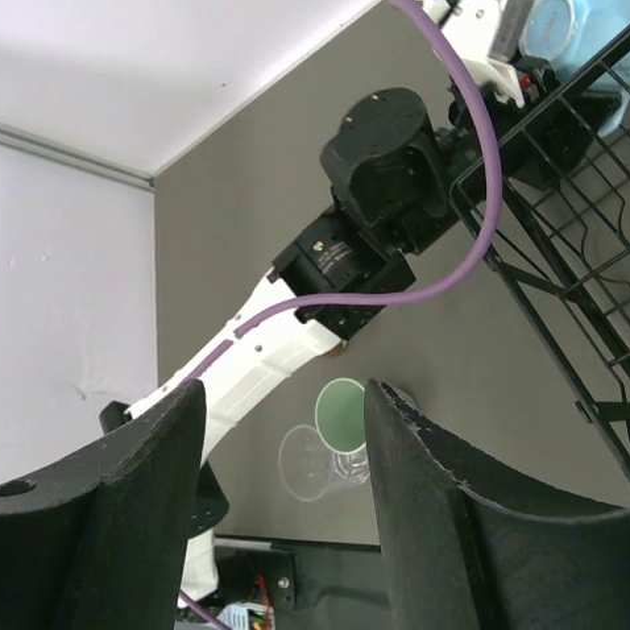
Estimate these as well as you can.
Q1. Find the left/right offset of the dish rack near <617, 277> relative to the tips of the gripper.
A1. Relative to the jaws, the side-to-side position of the dish rack near <617, 277> is 11.4 in right.

Q2. Looking down the gripper's axis, how far ahead of the tips is the dish rack near <617, 277>?
A2. For the fingertips to be even with the dish rack near <617, 277>, the arm must advance 9.4 in.

Q3. How far forward, along the gripper's axis, is the light blue mug near <567, 29> from the tips of the jaws?
A3. The light blue mug near <567, 29> lies ahead of the gripper tips, along the gripper axis, by 10.6 in.

Q4. Where's the light blue mug near <567, 29> relative to the claw, left or right?
A4. The light blue mug near <567, 29> is positioned to the gripper's right.

